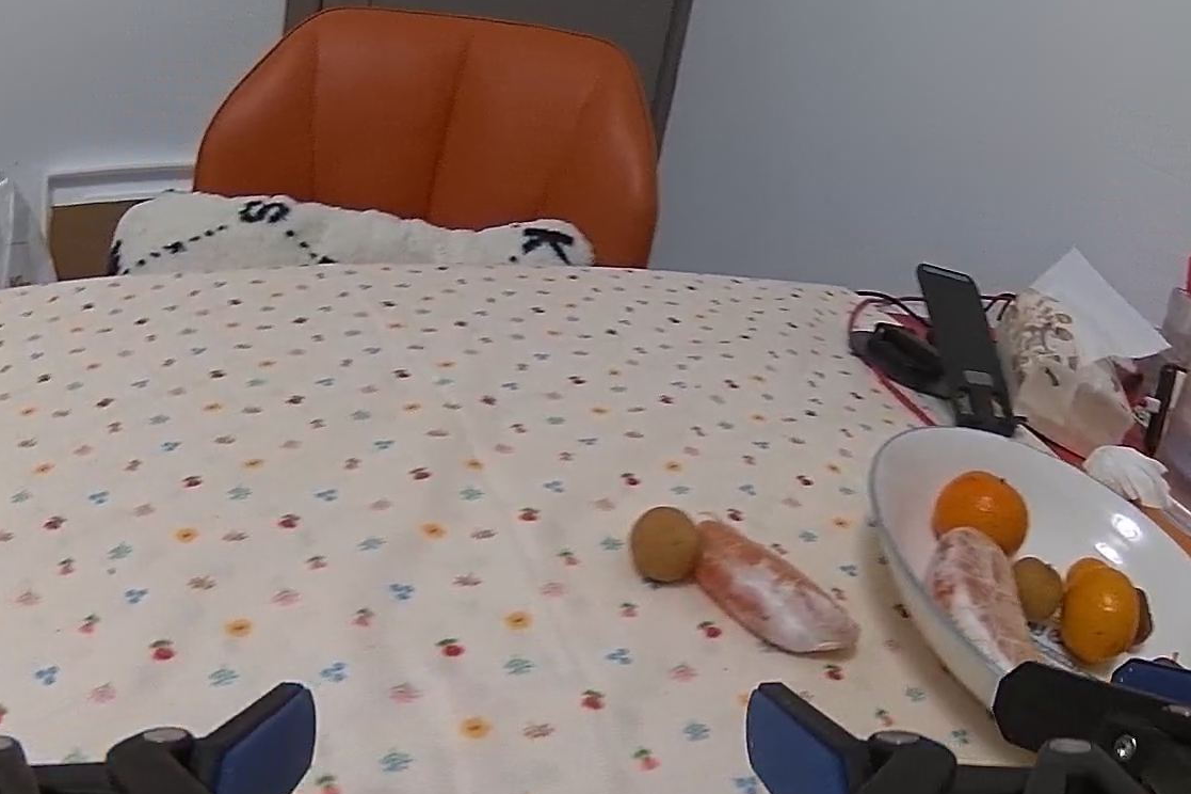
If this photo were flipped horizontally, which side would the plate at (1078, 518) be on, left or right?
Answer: Left.
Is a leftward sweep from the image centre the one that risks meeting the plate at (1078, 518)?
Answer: No.
